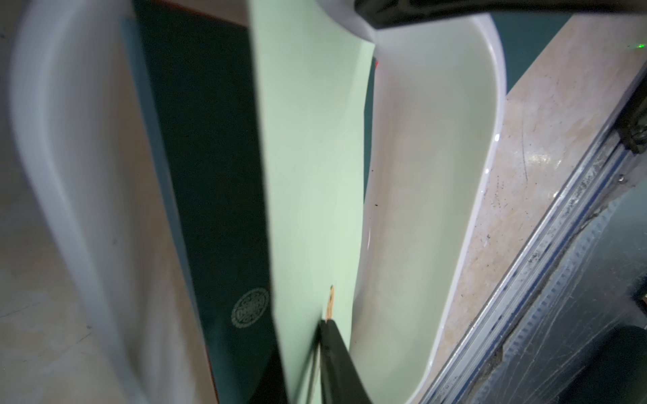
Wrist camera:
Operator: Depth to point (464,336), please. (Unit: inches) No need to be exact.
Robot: roughly 11in
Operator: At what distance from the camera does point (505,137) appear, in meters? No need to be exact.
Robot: roughly 0.21m
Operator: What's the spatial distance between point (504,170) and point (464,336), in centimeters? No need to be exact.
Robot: roughly 19cm
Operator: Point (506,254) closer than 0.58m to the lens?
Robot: yes
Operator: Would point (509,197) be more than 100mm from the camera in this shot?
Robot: yes
